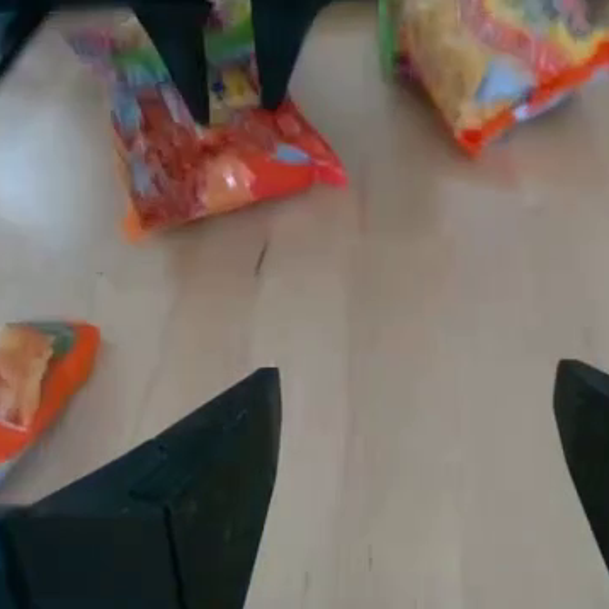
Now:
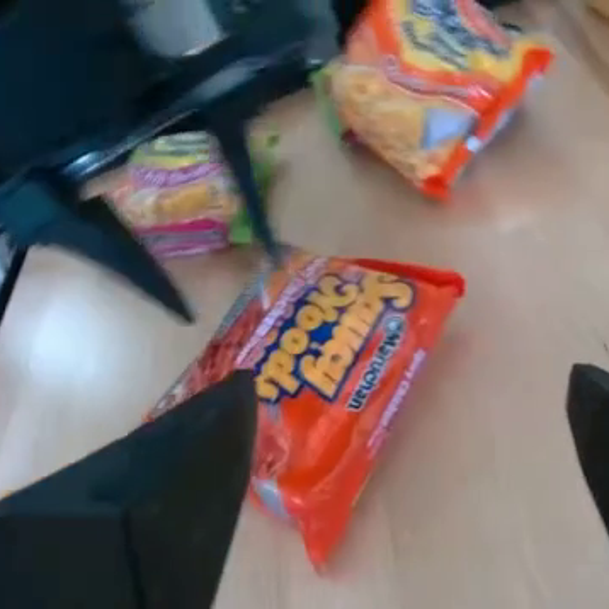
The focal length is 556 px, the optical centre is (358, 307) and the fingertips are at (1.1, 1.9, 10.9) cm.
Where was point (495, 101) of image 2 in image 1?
[558, 78]
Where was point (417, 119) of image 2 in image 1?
[479, 68]
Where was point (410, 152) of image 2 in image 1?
[461, 98]
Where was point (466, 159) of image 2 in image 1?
[509, 124]
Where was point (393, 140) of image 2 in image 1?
[449, 80]
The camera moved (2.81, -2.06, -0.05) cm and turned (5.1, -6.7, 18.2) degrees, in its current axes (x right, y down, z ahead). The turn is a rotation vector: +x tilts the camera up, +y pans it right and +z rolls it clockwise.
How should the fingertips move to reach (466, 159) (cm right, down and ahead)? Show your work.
Match in image 1: (509, 124)
Lens distortion: small
With the camera's turn undone = (509, 124) rotated by (-5.1, 6.7, -18.2) degrees = (516, 124)
Shift in x = 516 - 466 = 50 px
Pixels from centre = 516 - 358 = 158 px
Depth = (focal length * move right - pixels from centre * move ahead) / shift = (556 * 2.81 - 158 * (-0.05)) / 50 = (1562.36 - (-7.9)) / 50 = 1570.26 / 50 = 31.4 cm
Right of the camera = (x - centre x) * depth / focal length = (466 - 358) * 31.4 / 556 = 6.1 cm
Down from the camera = (y - centre y) * depth / focal length = (159 - 307) * 31.4 / 556 = -8.4 cm
From the fingertips = (right, down, depth) - fingertips = (6.1, -8.4, 31.4) - (1.1, 1.9, 10.9) = (5.0, -10.3, 20.5) cm
Would the fingertips close on that exact spot? no
